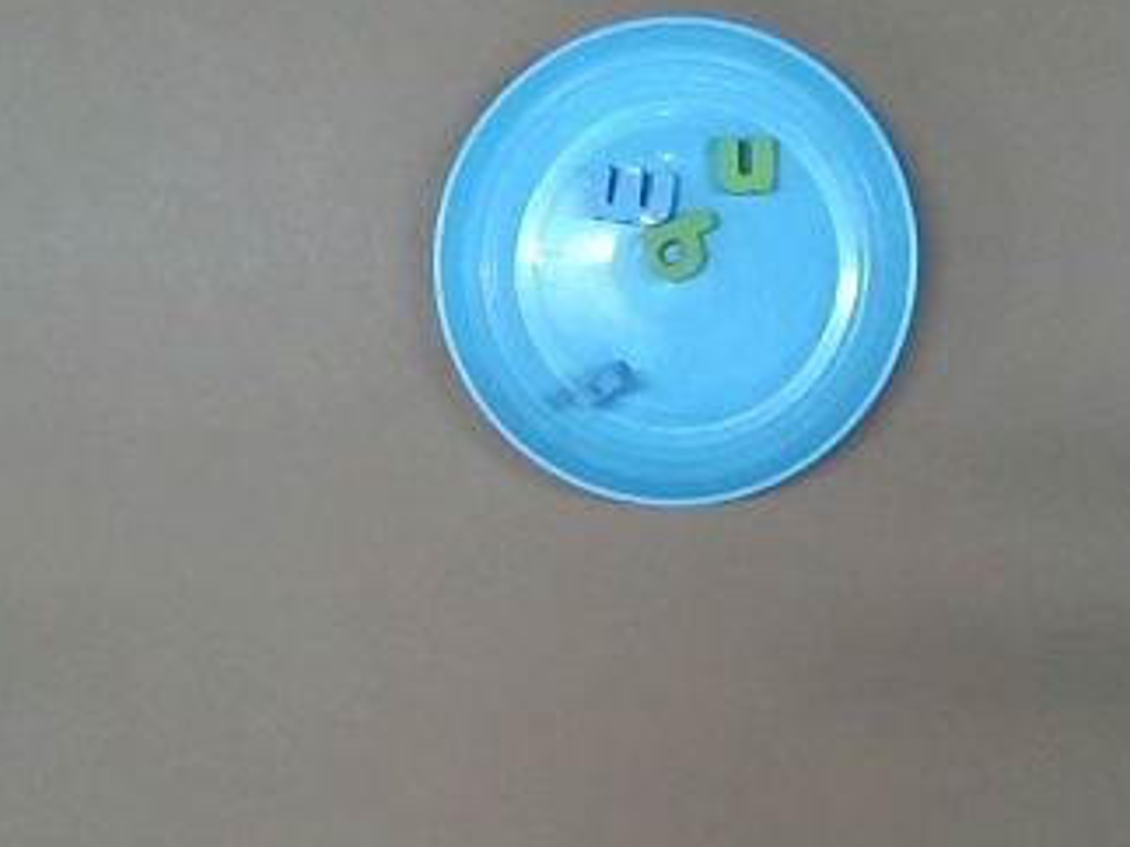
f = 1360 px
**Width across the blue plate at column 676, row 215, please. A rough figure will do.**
I'd put it at 20 cm.

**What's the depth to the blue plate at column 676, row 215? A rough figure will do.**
57 cm, roughly.

